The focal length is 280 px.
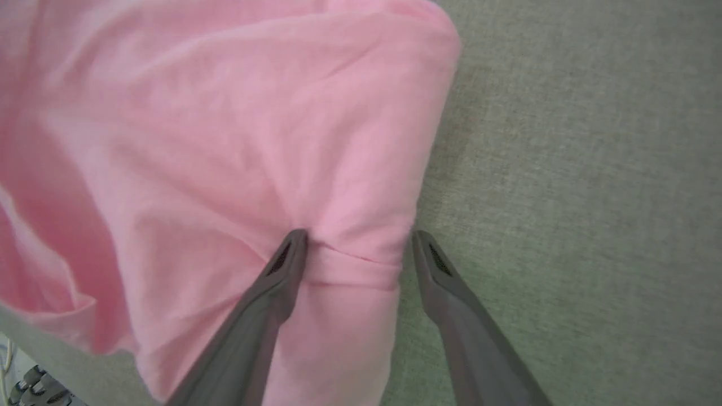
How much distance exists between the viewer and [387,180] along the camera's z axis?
0.343 feet

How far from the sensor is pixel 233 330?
67mm

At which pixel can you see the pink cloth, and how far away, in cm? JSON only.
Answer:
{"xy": [225, 141], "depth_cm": 12.6}

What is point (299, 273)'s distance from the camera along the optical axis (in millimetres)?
99

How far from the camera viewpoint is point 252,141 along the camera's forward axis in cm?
12.4

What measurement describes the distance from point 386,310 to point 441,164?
2.43 inches

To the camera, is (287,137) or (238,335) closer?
(238,335)

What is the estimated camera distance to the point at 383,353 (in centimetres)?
10.4

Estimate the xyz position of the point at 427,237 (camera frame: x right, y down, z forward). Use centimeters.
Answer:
(2.6, 1.3, 10.4)

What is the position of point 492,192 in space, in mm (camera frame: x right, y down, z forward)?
(54, -4, 110)

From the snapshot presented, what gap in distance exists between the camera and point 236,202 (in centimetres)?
12.3

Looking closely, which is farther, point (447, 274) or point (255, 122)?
point (255, 122)

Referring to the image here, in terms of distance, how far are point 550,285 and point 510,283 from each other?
14 mm

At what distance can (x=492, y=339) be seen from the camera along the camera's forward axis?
63mm

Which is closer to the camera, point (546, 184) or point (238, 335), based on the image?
point (238, 335)

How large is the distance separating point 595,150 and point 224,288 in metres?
0.160

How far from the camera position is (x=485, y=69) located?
11.9cm

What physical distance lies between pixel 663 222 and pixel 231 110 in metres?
0.181
